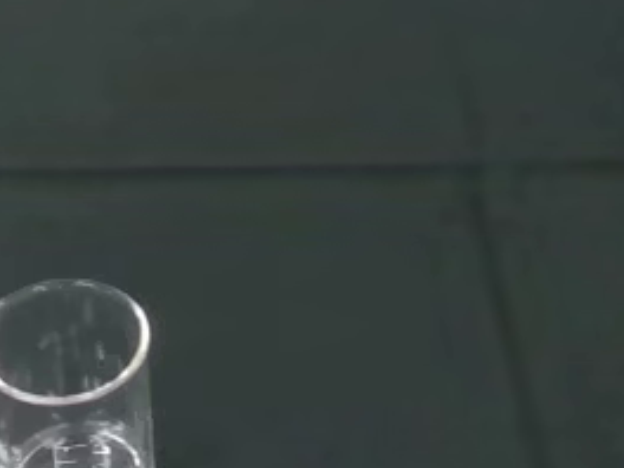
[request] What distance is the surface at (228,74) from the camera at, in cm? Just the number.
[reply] 86.2
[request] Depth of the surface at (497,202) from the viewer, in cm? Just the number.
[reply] 77.7
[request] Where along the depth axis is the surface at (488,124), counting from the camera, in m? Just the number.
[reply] 0.829
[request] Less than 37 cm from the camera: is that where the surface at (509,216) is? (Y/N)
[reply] N
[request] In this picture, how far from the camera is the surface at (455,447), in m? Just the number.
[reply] 0.648
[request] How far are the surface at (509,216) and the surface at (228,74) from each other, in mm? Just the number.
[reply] 200
